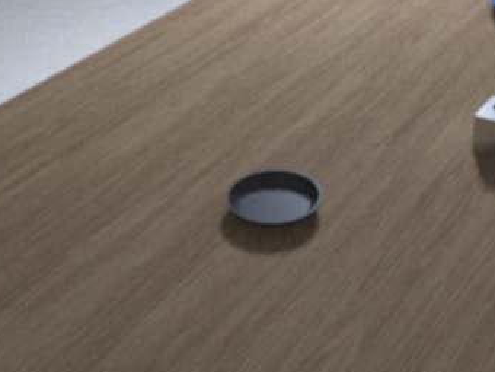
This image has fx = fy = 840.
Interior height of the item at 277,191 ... 0.9cm
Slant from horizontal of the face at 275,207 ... 0 degrees
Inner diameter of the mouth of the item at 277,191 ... 7.4cm
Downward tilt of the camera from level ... 34 degrees
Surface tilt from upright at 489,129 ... 0 degrees
